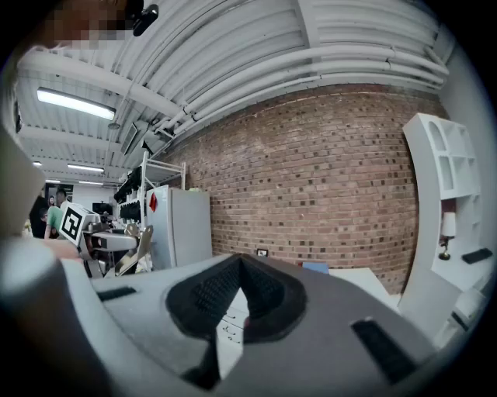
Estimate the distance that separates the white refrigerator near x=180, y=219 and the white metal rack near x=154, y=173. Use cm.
A straight line from the white refrigerator near x=180, y=219 to the white metal rack near x=154, y=173 would be 106.7 centimetres long.
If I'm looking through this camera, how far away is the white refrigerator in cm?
The white refrigerator is at a depth of 96.5 centimetres.
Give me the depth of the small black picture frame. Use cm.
The camera is separated from the small black picture frame by 107.9 centimetres.
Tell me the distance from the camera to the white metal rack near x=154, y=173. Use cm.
The distance from the camera to the white metal rack near x=154, y=173 comes out to 147.4 centimetres.
